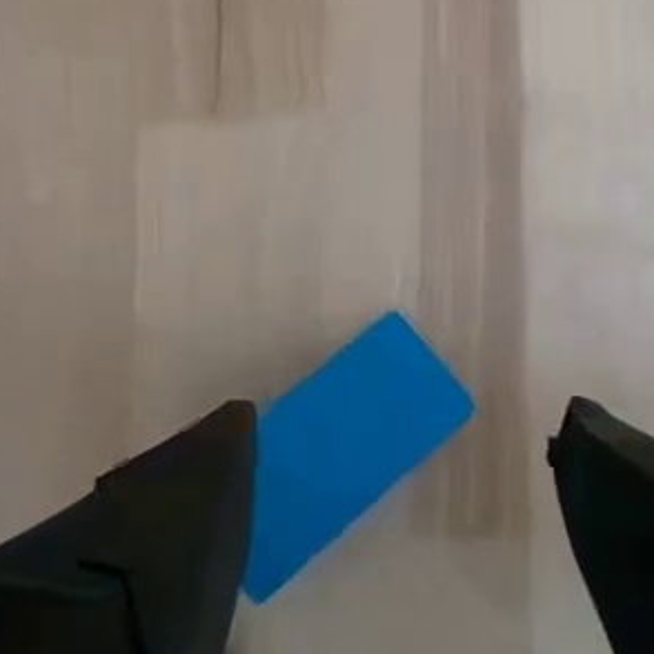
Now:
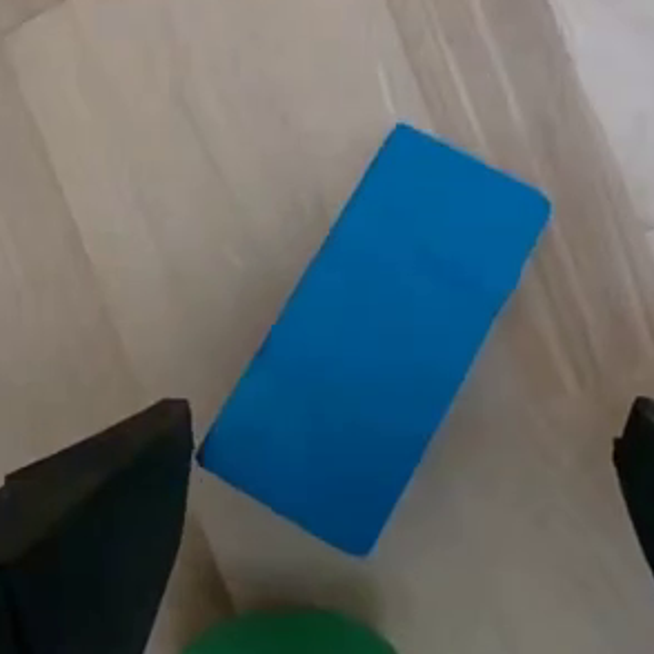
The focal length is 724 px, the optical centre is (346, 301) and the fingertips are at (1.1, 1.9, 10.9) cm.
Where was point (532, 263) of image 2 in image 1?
[447, 444]
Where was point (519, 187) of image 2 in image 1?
[457, 388]
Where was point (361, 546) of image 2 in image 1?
[260, 596]
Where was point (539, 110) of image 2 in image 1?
[492, 339]
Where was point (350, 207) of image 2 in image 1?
[339, 356]
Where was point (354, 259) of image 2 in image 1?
[330, 394]
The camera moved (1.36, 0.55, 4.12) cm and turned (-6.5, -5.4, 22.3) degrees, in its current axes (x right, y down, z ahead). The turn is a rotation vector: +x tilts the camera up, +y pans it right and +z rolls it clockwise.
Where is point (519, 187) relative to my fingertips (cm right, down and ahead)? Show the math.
Same point in image 1: (457, 388)
Lens distortion: small
Without the rotation = (457, 388) rotated by (6.5, 5.4, -22.3) degrees = (535, 246)
Shift in y = 246 − 187 = 59 px
Pixels from centre = 246 − 301 = -55 px
Depth = (focal length × move down − pixels from centre × move ahead) ÷ shift = (724 × 0.55 − (-55) × 4.12) ÷ 59 = (398.2 − (-226.6)) ÷ 59 = 624.8 ÷ 59 = 10.6 cm
Right of the camera = (x − centre x) × depth ÷ focal length = (519 − 346) × 10.6 ÷ 724 = 2.5 cm
Down from the camera = (y − centre y) × depth ÷ focal length = (187 − 301) × 10.6 ÷ 724 = -1.7 cm
Offset = (right, down, depth) − fingertips = (2.5, -1.7, 10.6) − (1.1, 1.9, 10.9) = (1.4, -3.6, -0.3) cm
Between the fingers? no
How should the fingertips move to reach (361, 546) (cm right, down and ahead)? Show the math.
Same point in image 1: (260, 596)
Lens distortion: small
Without the rotation = (260, 596) rotated by (6.5, 5.4, -22.3) degrees = (427, 503)
Shift in x = 427 − 361 = 66 px
Pixels from centre = 427 − 346 = 81 px
Depth = (focal length × move right − pixels from centre × move ahead) ÷ shift = (724 × 1.36 − 81 × 4.12) ÷ 66 = (984.64 − 333.72) ÷ 66 = 650.92 ÷ 66 = 9.9 cm
Right of the camera = (x − centre x) × depth ÷ focal length = (361 − 346) × 9.9 ÷ 724 = 0.2 cm
Down from the camera = (y − centre y) × depth ÷ focal length = (546 − 301) × 9.9 ÷ 724 = 3.4 cm
Offset = (right, down, depth) − fingertips = (0.2, 3.4, 9.9) − (1.1, 1.9, 10.9) = (-0.9, 1.5, -1.0) cm
Between the fingers? maybe
